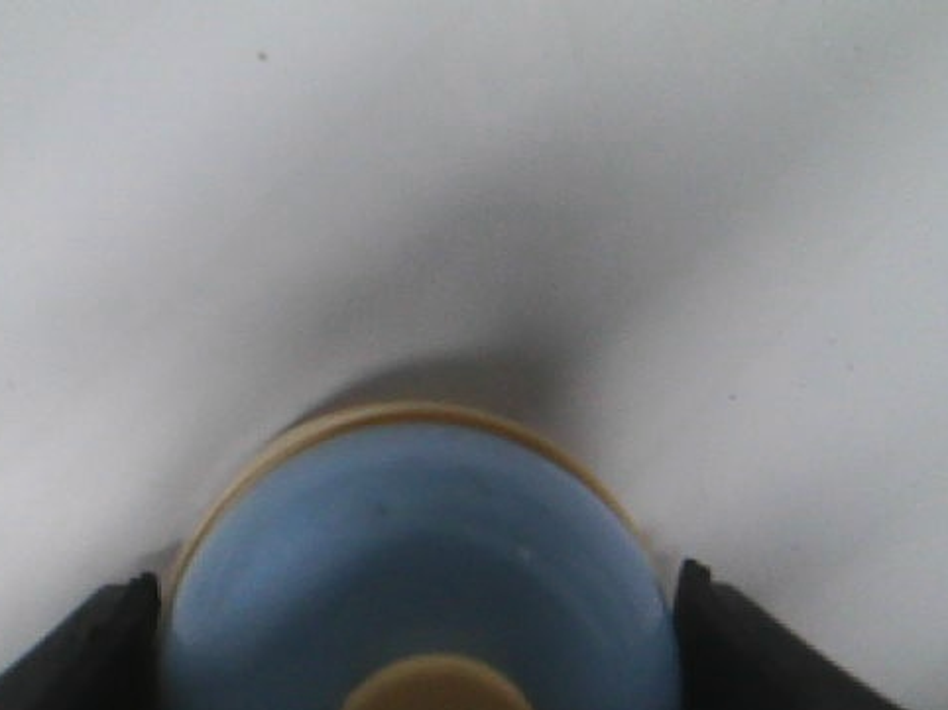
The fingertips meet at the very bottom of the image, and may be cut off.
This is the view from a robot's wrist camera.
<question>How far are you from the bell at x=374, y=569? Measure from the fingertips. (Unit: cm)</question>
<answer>It measures 3.5 cm.</answer>
